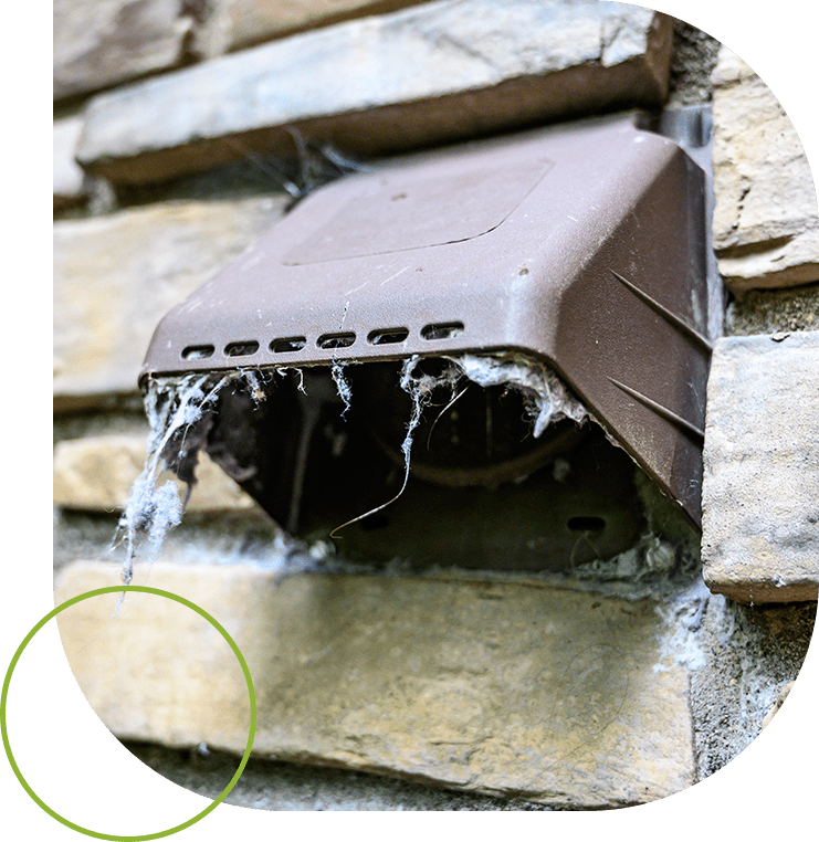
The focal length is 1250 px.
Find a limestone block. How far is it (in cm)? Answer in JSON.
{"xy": [396, 676], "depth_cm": 42.6}
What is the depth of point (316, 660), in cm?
44.1
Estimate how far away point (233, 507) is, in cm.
47.6
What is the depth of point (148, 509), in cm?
40.1
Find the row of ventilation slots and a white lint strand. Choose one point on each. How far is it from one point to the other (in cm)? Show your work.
Row of ventilation slots: pixel (326, 341), depth ≈ 35.5 cm
White lint strand: pixel (145, 490), depth ≈ 39.7 cm
Gap in the image plane ≈ 7.5 cm
Depth gap = 39.7 - 35.5 = 4.2 cm
Distance = √(gap in the image plane² + depth gap²) = √(7.5² + 4.2²) = 8.6 cm
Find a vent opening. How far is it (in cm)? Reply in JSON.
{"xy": [448, 470], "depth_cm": 43.2}
